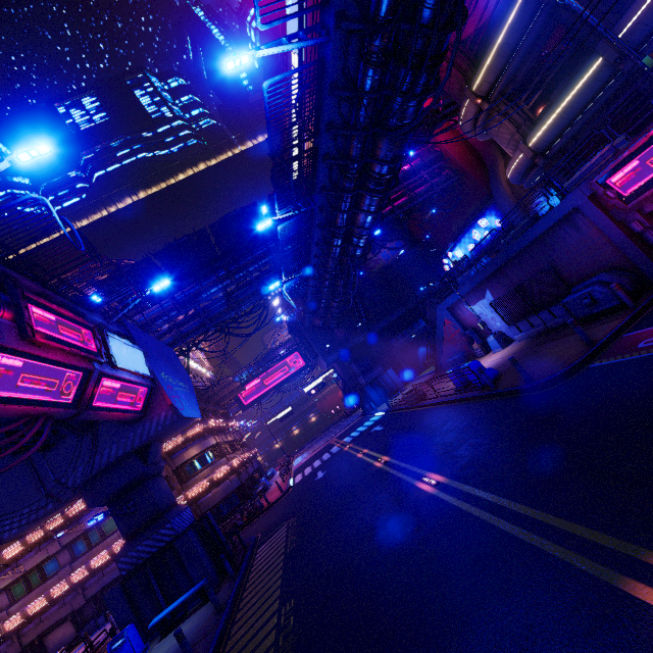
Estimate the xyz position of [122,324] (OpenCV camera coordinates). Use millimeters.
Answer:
(-10647, -80, 17078)

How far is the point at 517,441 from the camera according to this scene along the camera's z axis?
29.4ft

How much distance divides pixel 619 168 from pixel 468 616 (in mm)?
13713

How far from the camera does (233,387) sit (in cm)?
4328

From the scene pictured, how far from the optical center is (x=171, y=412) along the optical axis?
16406mm

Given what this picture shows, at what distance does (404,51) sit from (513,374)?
498 inches

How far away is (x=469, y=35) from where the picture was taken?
1881cm

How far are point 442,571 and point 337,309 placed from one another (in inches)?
1062

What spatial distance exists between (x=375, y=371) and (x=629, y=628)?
115 feet

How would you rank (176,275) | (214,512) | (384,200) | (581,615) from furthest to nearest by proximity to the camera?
(214,512)
(176,275)
(384,200)
(581,615)

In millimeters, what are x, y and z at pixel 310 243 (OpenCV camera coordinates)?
(-1013, -5325, 20906)

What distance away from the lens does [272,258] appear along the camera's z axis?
2831cm

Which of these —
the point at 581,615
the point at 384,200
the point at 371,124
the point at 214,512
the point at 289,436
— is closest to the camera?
the point at 581,615

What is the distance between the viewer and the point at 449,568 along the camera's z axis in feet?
20.4

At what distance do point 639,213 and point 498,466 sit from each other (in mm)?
10797

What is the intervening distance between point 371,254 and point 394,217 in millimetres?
13470

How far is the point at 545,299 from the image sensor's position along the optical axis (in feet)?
55.5

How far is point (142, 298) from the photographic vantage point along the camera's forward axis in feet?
42.0

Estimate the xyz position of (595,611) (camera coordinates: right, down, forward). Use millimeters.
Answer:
(3226, 3422, 3918)

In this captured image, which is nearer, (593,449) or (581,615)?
(581,615)

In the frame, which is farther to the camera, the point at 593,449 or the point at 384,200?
the point at 384,200

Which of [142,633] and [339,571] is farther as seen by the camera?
[142,633]

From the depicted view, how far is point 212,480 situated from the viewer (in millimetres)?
29484
